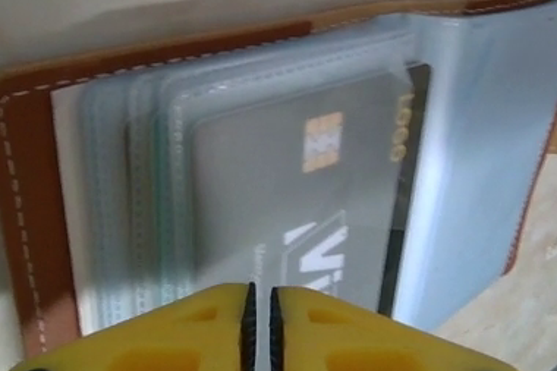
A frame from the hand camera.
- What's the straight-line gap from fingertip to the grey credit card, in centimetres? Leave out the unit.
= 2.5
